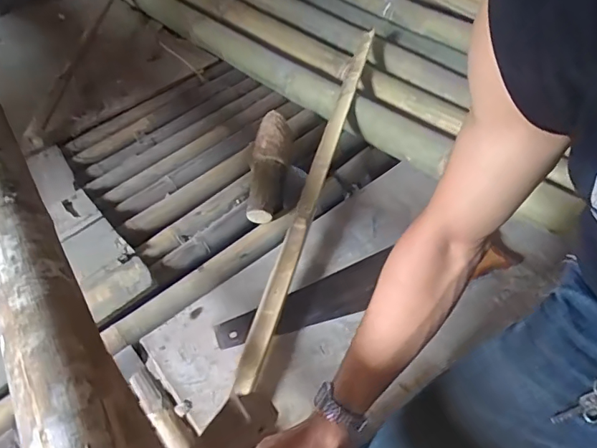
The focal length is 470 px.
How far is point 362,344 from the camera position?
20.52 inches

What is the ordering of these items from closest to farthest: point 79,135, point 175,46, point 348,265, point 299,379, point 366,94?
point 299,379 → point 348,265 → point 366,94 → point 79,135 → point 175,46

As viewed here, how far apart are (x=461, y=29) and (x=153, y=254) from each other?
0.948m

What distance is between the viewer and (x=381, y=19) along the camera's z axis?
1239 millimetres

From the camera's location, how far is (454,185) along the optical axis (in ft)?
1.380

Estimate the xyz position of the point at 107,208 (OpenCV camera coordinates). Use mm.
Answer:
(-409, -34, 987)

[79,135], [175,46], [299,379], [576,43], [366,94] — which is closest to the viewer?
[576,43]

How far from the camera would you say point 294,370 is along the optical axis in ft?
2.420

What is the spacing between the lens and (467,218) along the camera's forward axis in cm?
42.2

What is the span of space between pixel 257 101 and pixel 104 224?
0.520m

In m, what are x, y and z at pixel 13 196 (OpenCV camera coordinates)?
(-0.359, -0.035, 0.580)

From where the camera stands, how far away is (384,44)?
3.837ft

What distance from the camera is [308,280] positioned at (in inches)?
32.91

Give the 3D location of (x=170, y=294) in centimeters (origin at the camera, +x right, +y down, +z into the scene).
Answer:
(-23.1, 12.8, 83.7)

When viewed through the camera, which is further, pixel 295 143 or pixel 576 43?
pixel 295 143

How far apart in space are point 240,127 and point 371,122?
1.057ft

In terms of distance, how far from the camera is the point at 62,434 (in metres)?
0.342

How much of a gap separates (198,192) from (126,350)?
0.384 m

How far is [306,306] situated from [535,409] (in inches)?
16.32

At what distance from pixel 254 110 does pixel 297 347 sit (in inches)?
26.11

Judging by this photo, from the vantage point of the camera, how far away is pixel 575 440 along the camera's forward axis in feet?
1.395

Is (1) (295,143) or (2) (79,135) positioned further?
(2) (79,135)

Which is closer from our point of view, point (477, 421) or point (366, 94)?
point (477, 421)
